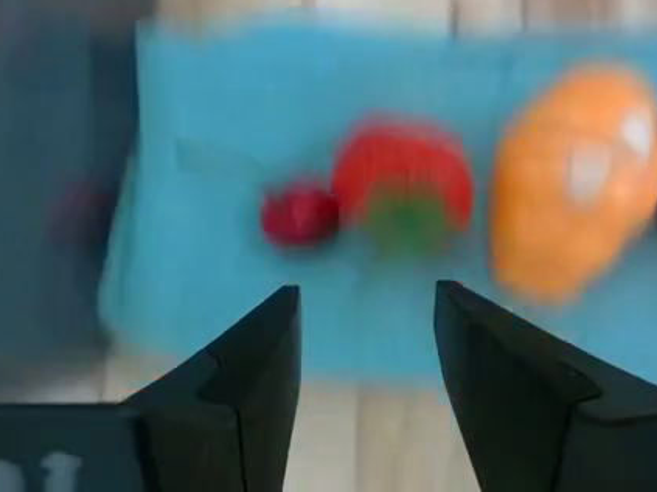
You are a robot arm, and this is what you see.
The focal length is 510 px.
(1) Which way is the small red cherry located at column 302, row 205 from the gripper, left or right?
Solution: Left
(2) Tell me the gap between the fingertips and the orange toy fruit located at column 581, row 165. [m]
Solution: 0.068 metres
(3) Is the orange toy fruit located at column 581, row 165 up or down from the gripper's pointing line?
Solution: Up
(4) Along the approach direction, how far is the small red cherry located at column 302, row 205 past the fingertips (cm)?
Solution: 4.4 centimetres
